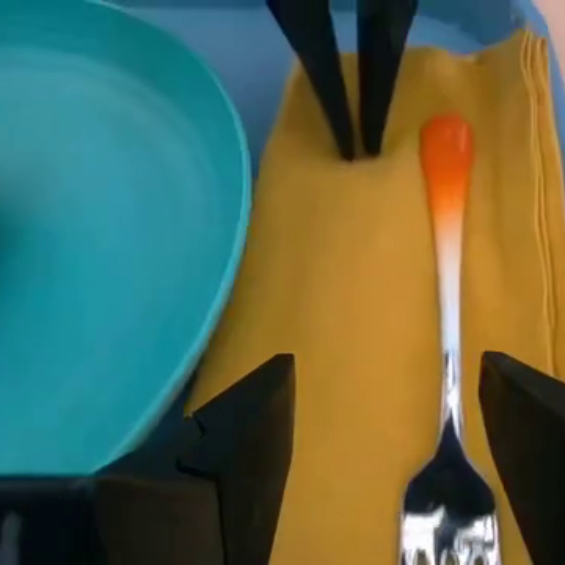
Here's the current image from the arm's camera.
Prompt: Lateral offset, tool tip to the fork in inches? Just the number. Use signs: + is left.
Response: -0.7

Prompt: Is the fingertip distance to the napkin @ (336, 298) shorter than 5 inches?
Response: yes

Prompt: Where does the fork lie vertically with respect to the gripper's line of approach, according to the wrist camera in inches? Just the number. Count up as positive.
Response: -1.8

